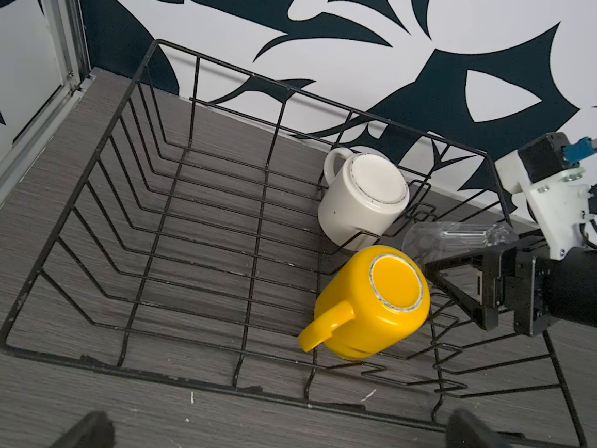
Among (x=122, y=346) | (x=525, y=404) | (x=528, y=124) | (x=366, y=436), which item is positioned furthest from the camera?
(x=528, y=124)

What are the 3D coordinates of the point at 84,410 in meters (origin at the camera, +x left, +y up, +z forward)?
(0.180, -0.146, 0.270)

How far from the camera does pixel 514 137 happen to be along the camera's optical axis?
575 mm

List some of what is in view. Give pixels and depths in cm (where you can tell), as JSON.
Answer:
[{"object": "white mug", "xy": [362, 206], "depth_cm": 37.6}, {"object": "clear glass", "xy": [448, 240]}, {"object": "yellow mug", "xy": [378, 303], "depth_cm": 28.7}]

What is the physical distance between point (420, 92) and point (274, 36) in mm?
225

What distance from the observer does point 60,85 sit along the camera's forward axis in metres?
0.51

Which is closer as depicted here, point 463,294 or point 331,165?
point 463,294

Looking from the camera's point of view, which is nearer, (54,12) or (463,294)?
(463,294)

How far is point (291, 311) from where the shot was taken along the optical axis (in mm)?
385

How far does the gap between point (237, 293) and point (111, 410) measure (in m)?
0.15

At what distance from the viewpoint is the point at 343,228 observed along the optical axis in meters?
0.41

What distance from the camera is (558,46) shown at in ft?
1.56

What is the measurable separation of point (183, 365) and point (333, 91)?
1.359ft

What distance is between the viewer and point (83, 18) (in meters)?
0.48

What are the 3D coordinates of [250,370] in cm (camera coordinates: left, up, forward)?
(4.8, -13.6, 33.5)

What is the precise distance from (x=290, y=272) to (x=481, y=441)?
336 mm

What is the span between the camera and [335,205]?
16.00 inches

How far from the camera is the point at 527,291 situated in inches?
11.22
